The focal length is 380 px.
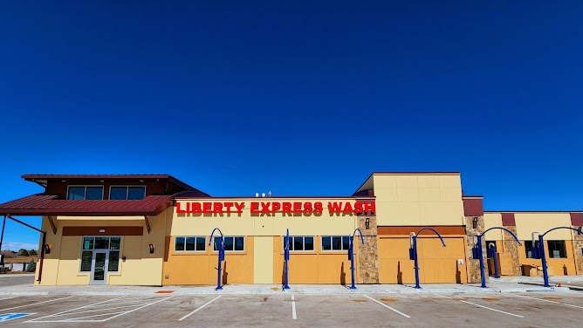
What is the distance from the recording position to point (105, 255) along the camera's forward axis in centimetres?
2468

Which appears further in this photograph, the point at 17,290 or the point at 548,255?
the point at 548,255

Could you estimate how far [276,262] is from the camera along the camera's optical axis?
24.6 metres

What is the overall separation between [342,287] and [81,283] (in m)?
16.6

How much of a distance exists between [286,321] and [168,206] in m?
15.2

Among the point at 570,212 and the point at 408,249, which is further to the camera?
the point at 570,212

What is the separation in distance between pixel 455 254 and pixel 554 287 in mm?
5547

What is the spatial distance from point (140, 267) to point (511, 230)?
97.4 ft

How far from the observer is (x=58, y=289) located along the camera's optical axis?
72.0 ft

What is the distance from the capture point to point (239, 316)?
13638mm

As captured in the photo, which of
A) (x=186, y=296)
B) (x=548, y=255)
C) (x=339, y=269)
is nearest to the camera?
(x=186, y=296)

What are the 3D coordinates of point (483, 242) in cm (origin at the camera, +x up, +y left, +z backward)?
(-515, -1252, -2434)

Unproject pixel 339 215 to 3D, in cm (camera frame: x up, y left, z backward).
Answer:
(-349, -319, -2519)

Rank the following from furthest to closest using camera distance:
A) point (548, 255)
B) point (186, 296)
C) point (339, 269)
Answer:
point (548, 255) → point (339, 269) → point (186, 296)

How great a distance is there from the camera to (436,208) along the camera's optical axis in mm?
25109

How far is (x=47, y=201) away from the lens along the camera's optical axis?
81.2 ft

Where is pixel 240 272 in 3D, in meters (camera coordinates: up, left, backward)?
(-7.08, 3.32, -24.52)

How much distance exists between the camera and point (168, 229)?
25.1m

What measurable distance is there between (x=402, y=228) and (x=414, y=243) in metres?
2.44

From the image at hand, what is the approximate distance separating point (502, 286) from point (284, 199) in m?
14.2

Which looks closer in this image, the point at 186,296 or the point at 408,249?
the point at 186,296

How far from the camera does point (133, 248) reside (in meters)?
24.6

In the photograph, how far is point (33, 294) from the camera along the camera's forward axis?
20.3 m
